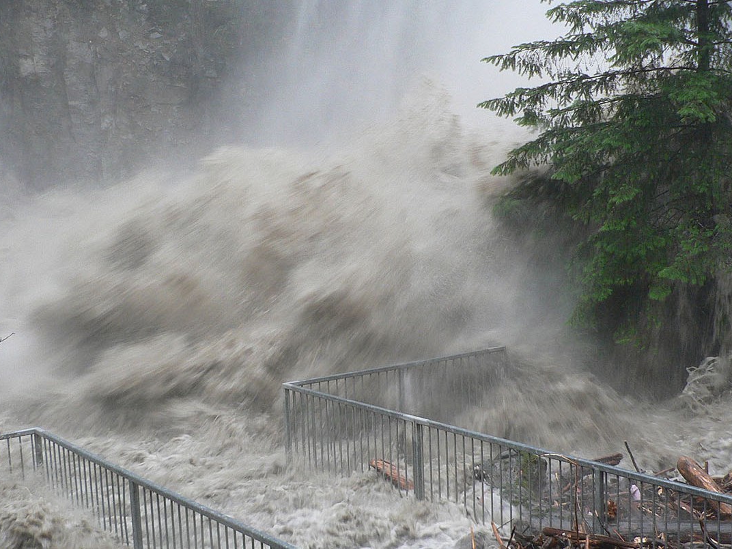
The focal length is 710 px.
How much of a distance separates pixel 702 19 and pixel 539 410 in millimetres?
6210

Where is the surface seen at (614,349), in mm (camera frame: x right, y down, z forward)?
(3957, 1209, 11810)

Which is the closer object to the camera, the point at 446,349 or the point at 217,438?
the point at 217,438

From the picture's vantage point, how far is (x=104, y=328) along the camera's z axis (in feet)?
39.6

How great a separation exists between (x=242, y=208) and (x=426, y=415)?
5.70 m

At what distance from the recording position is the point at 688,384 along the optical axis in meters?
10.8

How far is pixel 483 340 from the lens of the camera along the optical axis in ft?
39.1

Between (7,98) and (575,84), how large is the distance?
2862 cm

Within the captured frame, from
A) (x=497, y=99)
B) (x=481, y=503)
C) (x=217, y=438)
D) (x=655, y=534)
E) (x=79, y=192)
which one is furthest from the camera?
(x=79, y=192)

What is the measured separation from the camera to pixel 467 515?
21.6 feet

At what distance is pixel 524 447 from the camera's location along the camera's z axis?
220 inches

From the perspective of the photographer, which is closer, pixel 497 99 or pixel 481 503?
pixel 481 503

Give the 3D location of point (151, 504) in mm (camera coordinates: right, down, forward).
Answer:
(-1497, 1608, 4869)

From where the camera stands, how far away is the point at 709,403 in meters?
10.6

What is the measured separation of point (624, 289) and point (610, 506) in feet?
19.7

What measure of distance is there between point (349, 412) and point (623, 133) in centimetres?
531

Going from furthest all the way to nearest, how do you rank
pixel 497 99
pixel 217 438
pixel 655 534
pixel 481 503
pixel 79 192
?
1. pixel 79 192
2. pixel 497 99
3. pixel 217 438
4. pixel 481 503
5. pixel 655 534

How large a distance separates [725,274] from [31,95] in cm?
3061

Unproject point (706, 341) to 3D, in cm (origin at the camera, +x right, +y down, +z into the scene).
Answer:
(516, 103, 1138)

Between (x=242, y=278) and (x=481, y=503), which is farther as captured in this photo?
(x=242, y=278)

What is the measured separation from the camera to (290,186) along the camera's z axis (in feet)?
44.7

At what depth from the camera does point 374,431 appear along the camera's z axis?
7.41 m

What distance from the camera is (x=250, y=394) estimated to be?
1040 centimetres
